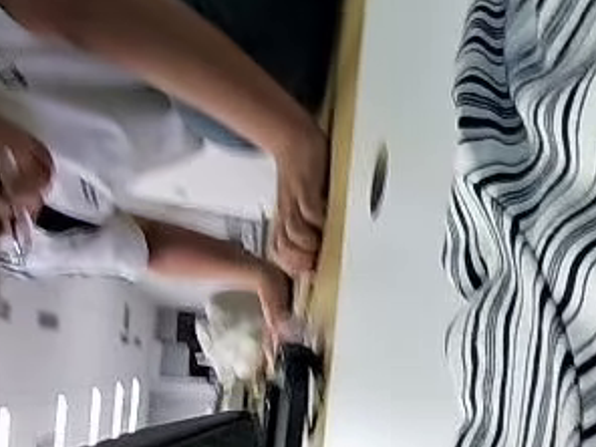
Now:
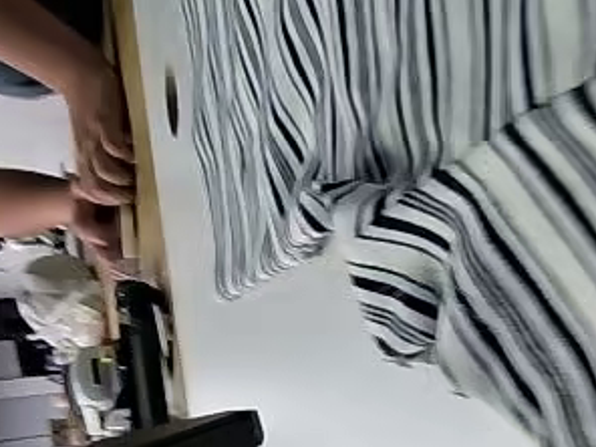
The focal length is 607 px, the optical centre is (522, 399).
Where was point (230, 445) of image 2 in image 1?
on the gripper
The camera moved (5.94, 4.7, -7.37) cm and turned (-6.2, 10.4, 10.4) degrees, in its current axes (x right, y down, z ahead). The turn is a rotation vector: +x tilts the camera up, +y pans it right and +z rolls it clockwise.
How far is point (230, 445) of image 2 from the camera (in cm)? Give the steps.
In image 1: it moves with the camera, so can't triangulate
Depth by eye ≈ 8.8 cm
